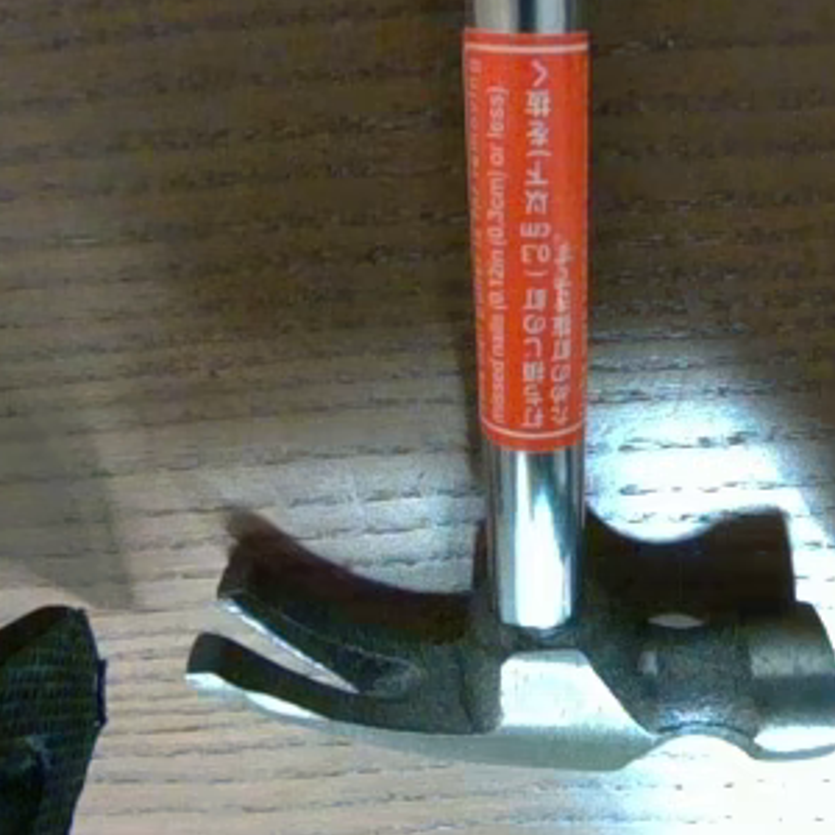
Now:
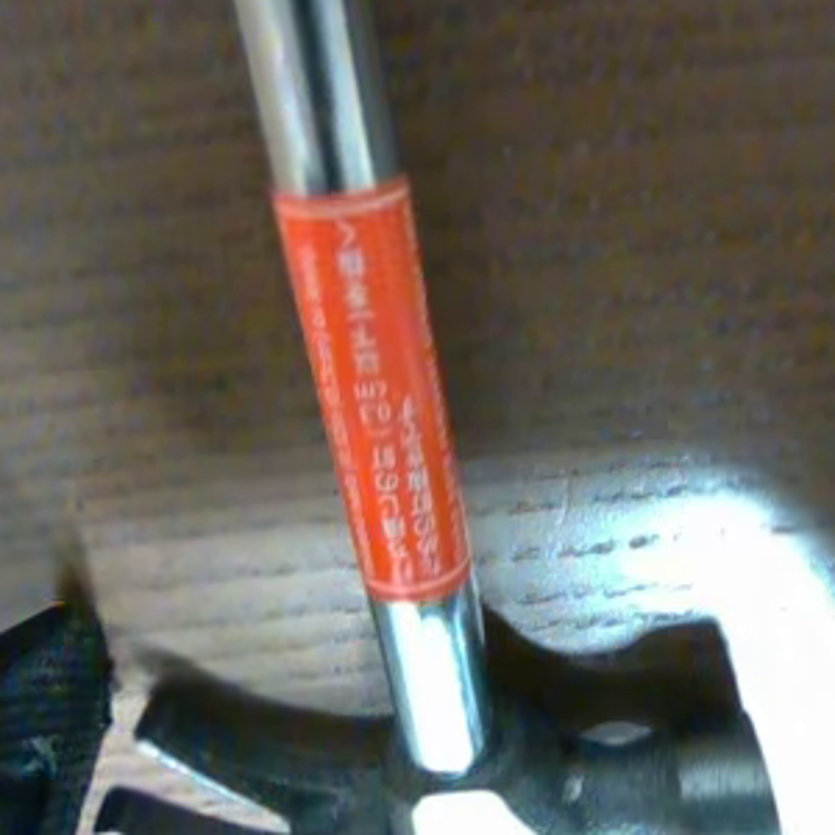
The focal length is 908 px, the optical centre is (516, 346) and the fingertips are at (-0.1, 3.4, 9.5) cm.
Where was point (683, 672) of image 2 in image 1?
[739, 567]
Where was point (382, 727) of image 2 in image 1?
[452, 604]
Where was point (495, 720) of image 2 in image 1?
[582, 586]
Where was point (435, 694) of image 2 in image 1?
[539, 547]
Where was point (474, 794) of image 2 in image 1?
[562, 653]
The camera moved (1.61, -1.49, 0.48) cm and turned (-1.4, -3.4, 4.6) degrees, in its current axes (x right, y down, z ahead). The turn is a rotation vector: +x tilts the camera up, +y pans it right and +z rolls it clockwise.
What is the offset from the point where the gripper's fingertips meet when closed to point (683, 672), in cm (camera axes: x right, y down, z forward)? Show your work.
Match in image 1: (739, 567)
Lens distortion: small
Corrected for the turn = (739, 567) rotated by (1.4, 3.4, -4.6) degrees = (812, 526)
Parallax in y = 526 − 672 = -146 px
Pixels from centre = 526 − 346 = 180 px
Depth = (focal length × move down − pixels from centre × move ahead) ÷ parallax = (908 × (-1.49) − 180 × 0.48) ÷ (-146) = (-1352.92 − 86.4) ÷ (-146) = -1439.32 ÷ (-146) = 9.9 cm
Right of the camera = (x − centre x) × depth ÷ focal length = (683 − 516) × 9.9 ÷ 908 = 1.8 cm
Down from the camera = (y − centre y) × depth ÷ focal length = (672 − 346) × 9.9 ÷ 908 = 3.6 cm
From the fingertips = (right, down, depth) − fingertips = (1.8, 3.6, 9.9) − (-0.1, 3.4, 9.5) = (1.9, 0.2, 0.4) cm
Between the fingers? yes
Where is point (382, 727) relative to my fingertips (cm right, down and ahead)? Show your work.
Match in image 1: (452, 604)
Lens distortion: small
Corrected for the turn = (452, 604) rotated by (1.4, 3.4, -4.6) degrees = (526, 582)
Parallax in y = 582 − 727 = -145 px
Pixels from centre = 582 − 346 = 236 px
Depth = (focal length × move down − pixels from centre × move ahead) ÷ parallax = (908 × (-1.49) − 236 × 0.48) ÷ (-145) = (-1352.92 − 113.28) ÷ (-145) = -1466.2 ÷ (-145) = 10.1 cm
Right of the camera = (x − centre x) × depth ÷ focal length = (382 − 516) × 10.1 ÷ 908 = -1.5 cm
Down from the camera = (y − centre y) × depth ÷ focal length = (727 − 346) × 10.1 ÷ 908 = 4.2 cm
From the fingertips = (right, down, depth) − fingertips = (-1.5, 4.2, 10.1) − (-0.1, 3.4, 9.5) = (-1.4, 0.8, 0.6) cm
Between the fingers? maybe
